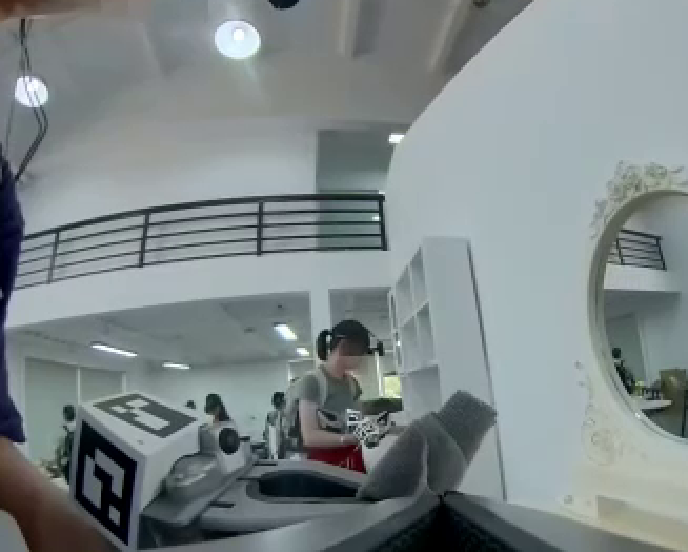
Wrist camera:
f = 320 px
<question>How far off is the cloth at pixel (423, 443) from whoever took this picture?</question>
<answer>15 cm</answer>
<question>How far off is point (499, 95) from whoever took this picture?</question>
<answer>123 cm</answer>
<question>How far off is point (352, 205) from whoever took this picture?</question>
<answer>429 cm</answer>
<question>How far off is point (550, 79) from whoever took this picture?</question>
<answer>86 cm</answer>
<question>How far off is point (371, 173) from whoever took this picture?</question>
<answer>462 cm</answer>
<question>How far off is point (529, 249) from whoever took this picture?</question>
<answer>101 cm</answer>
